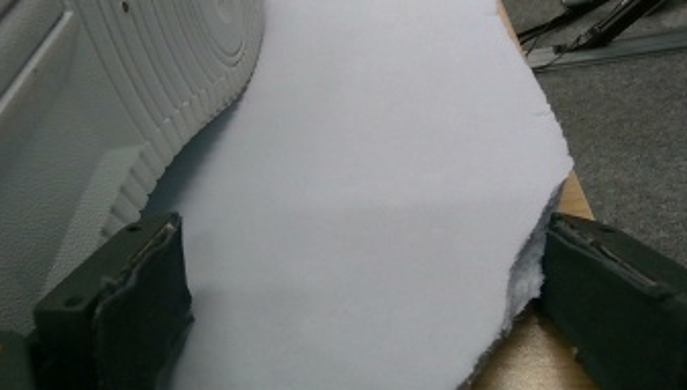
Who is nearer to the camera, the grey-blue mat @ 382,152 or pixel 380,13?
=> grey-blue mat @ 382,152
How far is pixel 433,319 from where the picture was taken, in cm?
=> 9.0
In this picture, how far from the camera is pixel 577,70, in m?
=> 1.151
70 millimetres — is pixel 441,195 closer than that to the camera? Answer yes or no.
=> no
